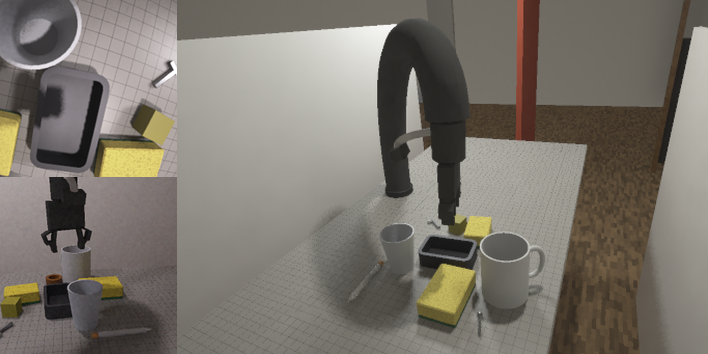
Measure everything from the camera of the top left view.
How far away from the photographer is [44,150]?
10.09 inches

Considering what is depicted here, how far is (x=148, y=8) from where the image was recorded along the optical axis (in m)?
0.262

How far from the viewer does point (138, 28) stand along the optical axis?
26.3cm

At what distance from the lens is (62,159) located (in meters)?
0.248

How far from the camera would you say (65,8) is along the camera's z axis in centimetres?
17.3

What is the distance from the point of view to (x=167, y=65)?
0.277 m
